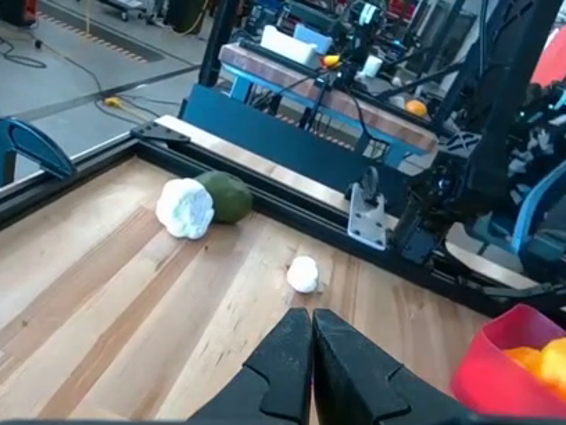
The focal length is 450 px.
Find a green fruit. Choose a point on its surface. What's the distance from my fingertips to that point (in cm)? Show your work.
Where the fingertips would meet: pixel (315, 332), depth: about 11.0 cm
Green fruit: pixel (229, 189), depth: about 48.1 cm
Forward = object depth - fingertip depth = 48.1 - 11.0 = 37.1 cm
Right of the fingertips: about -5.7 cm
Down from the fingertips: about -8.8 cm
Total distance = sqrt(forward^2 + right^2 + down^2) = sqrt(37.1^2 + (-5.7)^2 + (-8.8)^2) = 38.6 cm
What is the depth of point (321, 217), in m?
0.57
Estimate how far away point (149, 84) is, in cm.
372.1
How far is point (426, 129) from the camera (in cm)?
154.1
